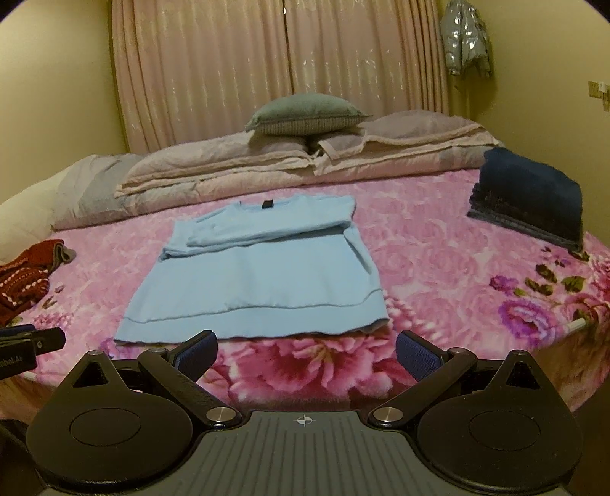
Question: Tell me: pixel x=399, y=99 or the folded dark blue garment at x=530, y=198, which is nearer the camera?
Answer: the folded dark blue garment at x=530, y=198

Question: Which is farther out, pixel x=408, y=168 or pixel x=521, y=260?
Answer: pixel x=408, y=168

Question: Which is closer to the camera if you compare pixel x=193, y=161 and pixel x=75, y=349?
Answer: pixel x=75, y=349

